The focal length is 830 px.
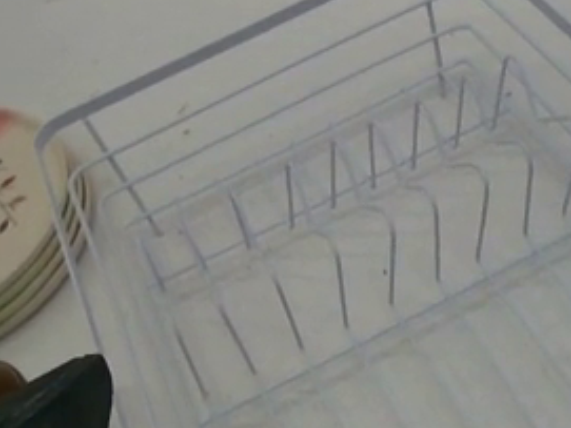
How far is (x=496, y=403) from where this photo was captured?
17.72 inches

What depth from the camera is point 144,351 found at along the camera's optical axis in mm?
538

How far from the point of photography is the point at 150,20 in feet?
2.491

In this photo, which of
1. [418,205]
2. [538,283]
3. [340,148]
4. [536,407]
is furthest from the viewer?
[340,148]

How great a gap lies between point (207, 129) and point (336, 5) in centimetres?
16.0

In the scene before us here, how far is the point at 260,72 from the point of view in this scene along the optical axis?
0.675 metres

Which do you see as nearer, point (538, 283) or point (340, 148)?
point (538, 283)

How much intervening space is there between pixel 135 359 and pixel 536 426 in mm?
248

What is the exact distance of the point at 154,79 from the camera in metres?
0.529

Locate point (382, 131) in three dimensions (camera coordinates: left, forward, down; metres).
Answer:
(-0.070, 0.596, -0.059)

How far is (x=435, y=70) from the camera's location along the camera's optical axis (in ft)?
2.048

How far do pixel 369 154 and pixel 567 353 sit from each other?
202mm

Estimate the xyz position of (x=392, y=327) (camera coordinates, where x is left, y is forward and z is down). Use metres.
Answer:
(-0.066, 0.499, 0.069)

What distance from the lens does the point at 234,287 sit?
1.802ft

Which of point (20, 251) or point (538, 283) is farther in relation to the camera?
point (20, 251)

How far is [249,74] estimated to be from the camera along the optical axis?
0.677 metres

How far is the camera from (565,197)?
52.0 cm

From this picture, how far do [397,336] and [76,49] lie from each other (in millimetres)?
429

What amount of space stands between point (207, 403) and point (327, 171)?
0.186 metres

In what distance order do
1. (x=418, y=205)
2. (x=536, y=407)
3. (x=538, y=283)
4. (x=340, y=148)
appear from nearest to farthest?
(x=536, y=407)
(x=538, y=283)
(x=418, y=205)
(x=340, y=148)

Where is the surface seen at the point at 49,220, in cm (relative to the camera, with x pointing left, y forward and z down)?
(16.0, 58.0, 0.5)

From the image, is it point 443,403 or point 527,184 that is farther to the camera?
point 527,184
